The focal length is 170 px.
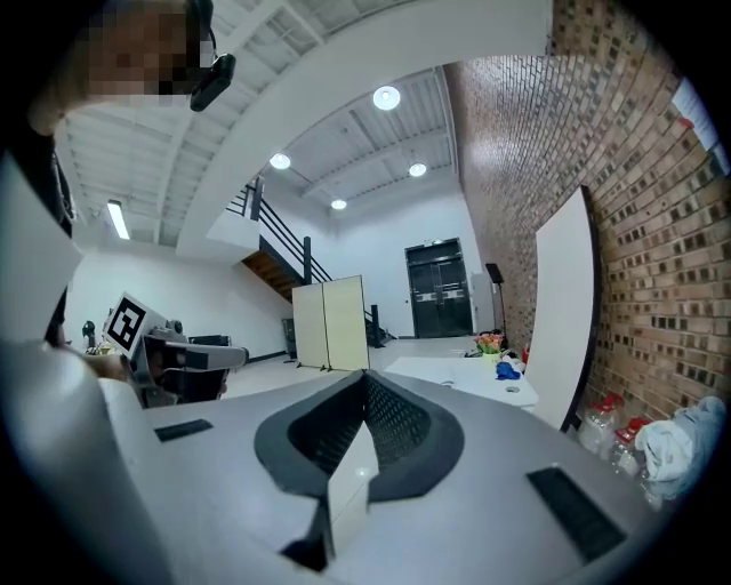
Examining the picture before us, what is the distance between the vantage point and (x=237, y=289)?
3.716m

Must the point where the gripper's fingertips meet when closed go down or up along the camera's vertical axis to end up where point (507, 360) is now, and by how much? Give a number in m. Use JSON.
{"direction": "down", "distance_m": 0.415}

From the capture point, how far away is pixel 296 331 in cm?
366.7

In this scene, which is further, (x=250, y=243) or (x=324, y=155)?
(x=324, y=155)

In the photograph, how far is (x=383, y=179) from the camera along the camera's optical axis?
237.44 inches

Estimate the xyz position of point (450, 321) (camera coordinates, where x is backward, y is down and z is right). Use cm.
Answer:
(-528.8, 114.7, 279.3)

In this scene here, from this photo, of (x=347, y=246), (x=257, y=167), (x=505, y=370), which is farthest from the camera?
(x=347, y=246)

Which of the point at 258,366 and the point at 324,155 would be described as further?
the point at 324,155

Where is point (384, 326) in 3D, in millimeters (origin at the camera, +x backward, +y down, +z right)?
(-6182, 1439, 669)

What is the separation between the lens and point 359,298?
313.3cm

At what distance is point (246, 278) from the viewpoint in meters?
3.979

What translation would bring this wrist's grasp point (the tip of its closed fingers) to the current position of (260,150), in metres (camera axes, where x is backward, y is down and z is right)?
(-0.922, -1.149, -0.834)

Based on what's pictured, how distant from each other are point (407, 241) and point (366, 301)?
271.1 cm

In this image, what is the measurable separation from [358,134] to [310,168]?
1.988 metres

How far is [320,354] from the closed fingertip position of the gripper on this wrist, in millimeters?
3670

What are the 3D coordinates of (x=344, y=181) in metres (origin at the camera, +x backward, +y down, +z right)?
(-5.845, -3.989, -0.817)

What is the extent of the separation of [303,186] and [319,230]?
1.803 metres

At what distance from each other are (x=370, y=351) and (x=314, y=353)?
1.759 meters

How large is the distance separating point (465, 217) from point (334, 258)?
5274mm

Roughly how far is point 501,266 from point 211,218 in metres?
4.897

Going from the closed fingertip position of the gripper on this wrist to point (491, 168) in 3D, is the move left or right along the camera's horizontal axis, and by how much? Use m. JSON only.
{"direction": "right", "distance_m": 2.072}

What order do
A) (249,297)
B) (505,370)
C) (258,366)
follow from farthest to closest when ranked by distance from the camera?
(249,297), (258,366), (505,370)

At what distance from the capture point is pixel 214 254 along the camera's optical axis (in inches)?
108.24

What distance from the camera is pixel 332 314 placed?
3332mm

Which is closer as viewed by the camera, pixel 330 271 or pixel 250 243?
pixel 250 243

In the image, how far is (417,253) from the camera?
596.9 cm

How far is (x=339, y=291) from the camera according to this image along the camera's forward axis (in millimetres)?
3308
